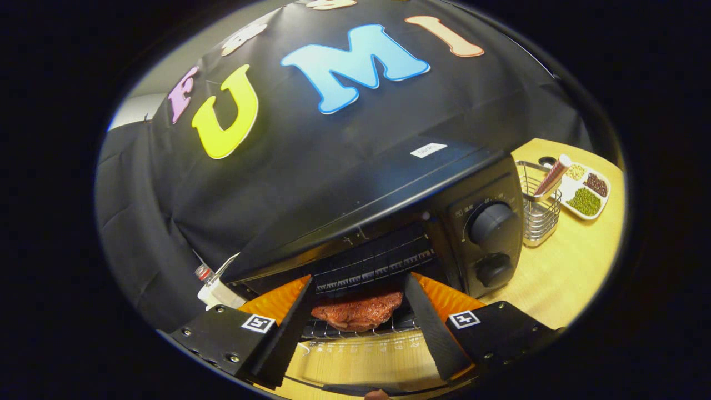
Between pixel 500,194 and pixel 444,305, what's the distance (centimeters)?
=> 8.7 centimetres.
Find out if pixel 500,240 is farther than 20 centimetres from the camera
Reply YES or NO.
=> NO.
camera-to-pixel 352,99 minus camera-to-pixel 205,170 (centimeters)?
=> -7.8 centimetres.
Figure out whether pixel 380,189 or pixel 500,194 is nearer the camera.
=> Pixel 500,194.
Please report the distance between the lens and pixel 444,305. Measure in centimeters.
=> 8.2 centimetres.
